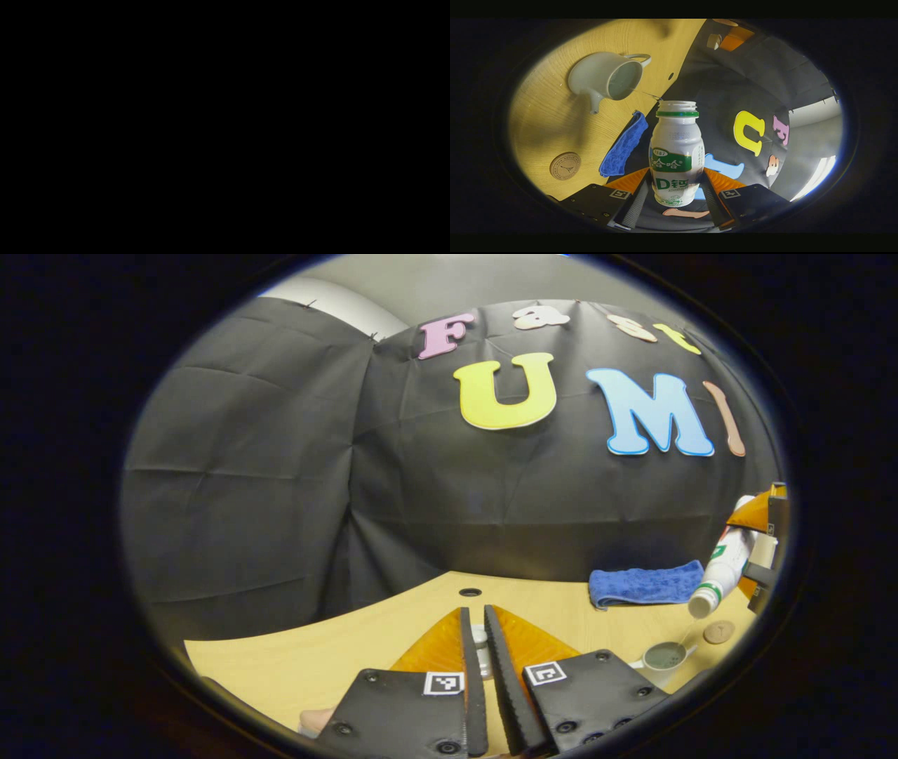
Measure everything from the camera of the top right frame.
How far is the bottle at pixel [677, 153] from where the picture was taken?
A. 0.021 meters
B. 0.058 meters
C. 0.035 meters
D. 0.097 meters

D

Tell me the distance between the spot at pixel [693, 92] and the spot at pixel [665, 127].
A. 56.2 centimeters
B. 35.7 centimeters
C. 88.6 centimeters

A

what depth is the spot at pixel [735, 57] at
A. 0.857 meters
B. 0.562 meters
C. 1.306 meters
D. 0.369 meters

B

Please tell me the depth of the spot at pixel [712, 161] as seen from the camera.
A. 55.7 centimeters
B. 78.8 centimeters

A

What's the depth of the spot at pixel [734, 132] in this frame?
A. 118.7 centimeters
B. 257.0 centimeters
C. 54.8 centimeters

C

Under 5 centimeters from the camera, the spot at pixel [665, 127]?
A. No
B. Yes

A

